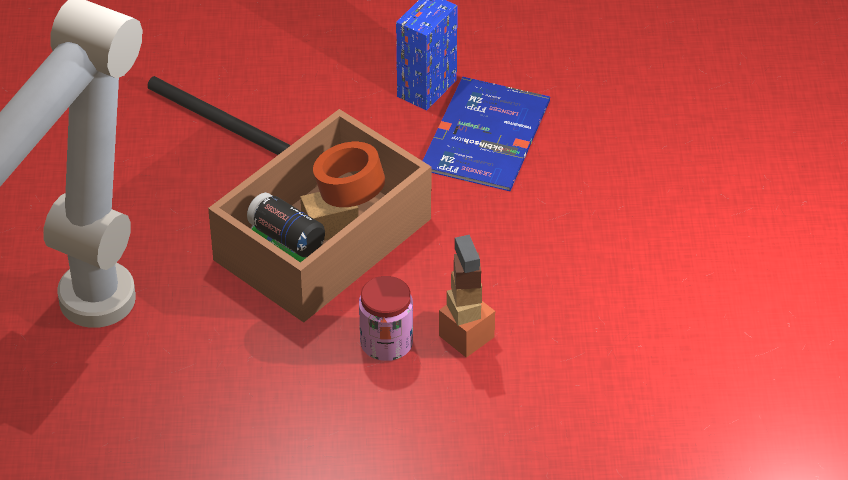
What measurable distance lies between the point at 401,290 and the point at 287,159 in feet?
1.113

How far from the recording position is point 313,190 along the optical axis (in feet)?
12.825

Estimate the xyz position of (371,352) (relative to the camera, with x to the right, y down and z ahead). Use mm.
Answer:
(-81, 173, 3650)

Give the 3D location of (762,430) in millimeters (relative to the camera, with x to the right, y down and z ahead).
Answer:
(507, 286, 3567)

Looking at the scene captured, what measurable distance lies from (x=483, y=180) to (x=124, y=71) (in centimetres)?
72.1

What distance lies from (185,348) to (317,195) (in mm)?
340

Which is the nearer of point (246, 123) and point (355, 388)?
point (355, 388)

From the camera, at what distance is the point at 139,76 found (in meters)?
4.102

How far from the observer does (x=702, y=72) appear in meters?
4.107

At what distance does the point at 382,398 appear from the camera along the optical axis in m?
3.611

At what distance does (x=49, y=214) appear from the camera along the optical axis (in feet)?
11.822

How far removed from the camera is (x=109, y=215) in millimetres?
3592

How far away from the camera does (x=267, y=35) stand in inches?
164.32

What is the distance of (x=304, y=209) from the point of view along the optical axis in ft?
12.501

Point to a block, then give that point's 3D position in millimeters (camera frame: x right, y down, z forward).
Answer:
(467, 332), at (66, 141, 3624)

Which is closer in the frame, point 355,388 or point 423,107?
point 355,388

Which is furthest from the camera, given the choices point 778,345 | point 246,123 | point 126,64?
point 246,123

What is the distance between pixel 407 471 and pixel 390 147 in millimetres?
573
